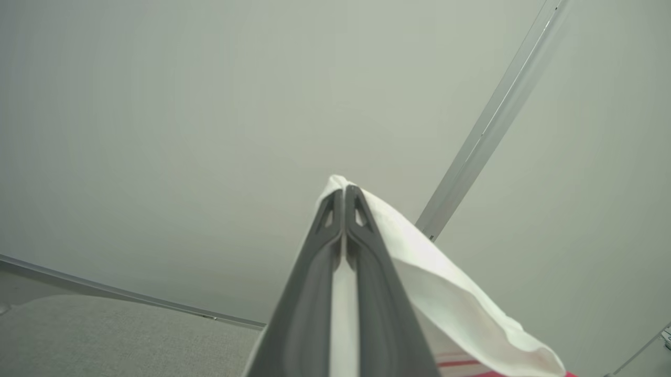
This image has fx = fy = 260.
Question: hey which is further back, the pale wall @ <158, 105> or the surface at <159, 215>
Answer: the surface at <159, 215>

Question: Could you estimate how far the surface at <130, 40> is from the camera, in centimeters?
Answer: approximately 45 centimeters

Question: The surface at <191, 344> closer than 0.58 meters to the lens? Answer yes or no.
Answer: yes

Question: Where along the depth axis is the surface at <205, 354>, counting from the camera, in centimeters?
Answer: approximately 34 centimeters

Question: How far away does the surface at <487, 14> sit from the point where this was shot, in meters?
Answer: approximately 0.48 meters

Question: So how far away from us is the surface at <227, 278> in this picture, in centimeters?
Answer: approximately 66 centimeters

